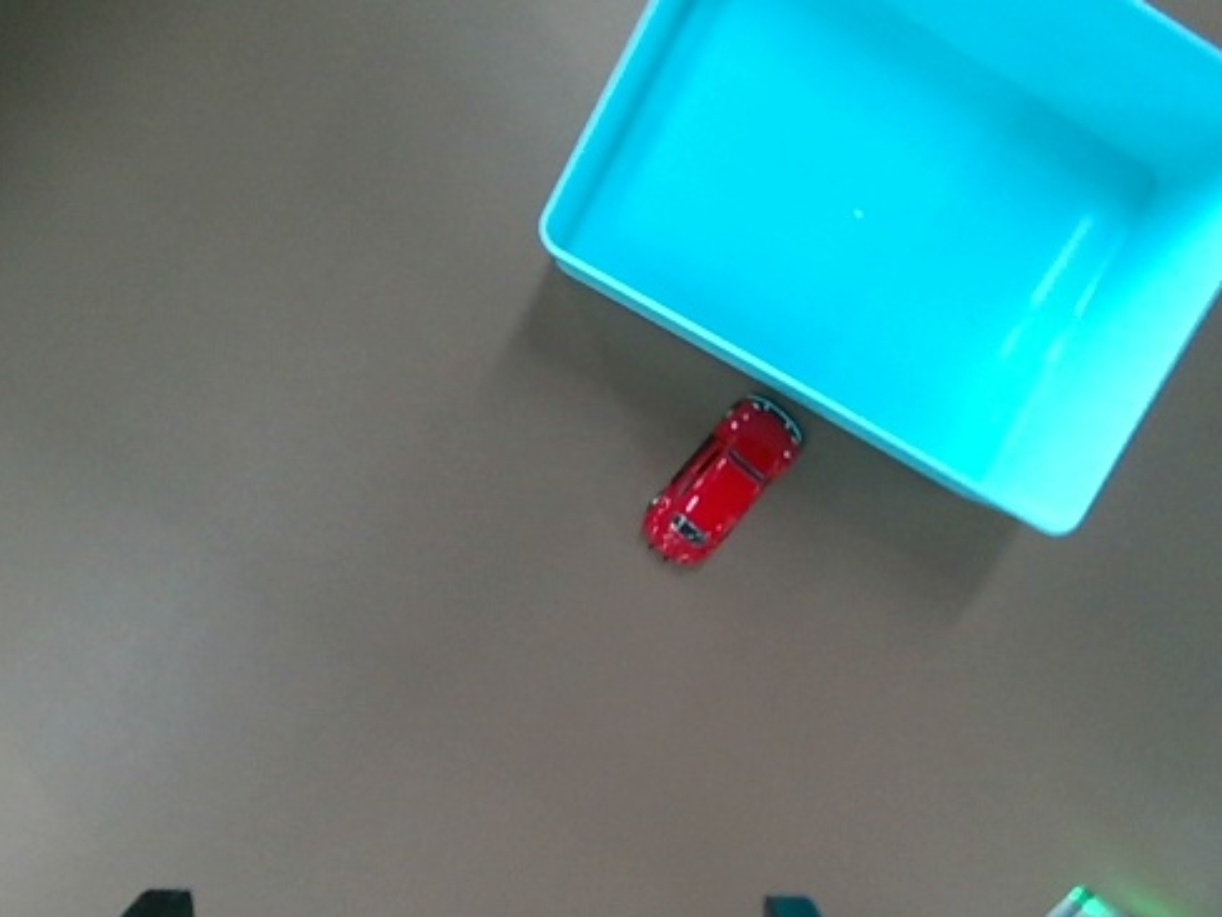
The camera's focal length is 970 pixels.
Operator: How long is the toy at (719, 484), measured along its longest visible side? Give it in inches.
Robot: 4.2in
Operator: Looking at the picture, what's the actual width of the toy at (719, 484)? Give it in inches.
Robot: 1.7in
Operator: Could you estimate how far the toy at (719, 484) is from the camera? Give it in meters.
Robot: 0.539m
